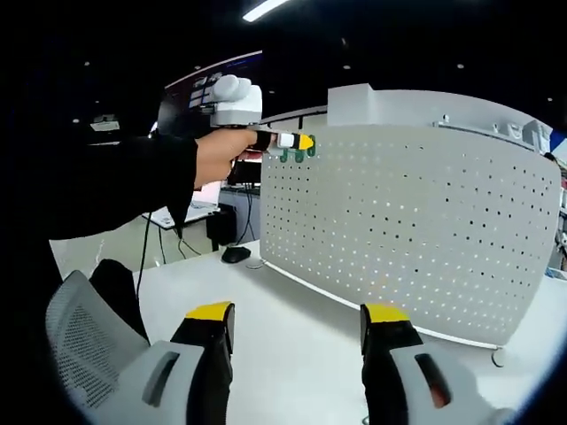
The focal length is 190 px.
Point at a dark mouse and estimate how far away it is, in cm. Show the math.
Pixel: (235, 255)
Opposite edges: (222, 255), (250, 255)
Size in the image = 250 - 222 = 28 px
Physical size ≈ 8.8 cm
Depth = focal length · physical size / size in the image = 190 · 8.8 / 28 = 59.7 cm
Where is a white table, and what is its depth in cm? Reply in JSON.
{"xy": [292, 292], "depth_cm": 41.6}
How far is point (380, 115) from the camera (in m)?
2.429
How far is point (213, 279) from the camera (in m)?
0.437
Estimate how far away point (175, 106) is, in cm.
64.1
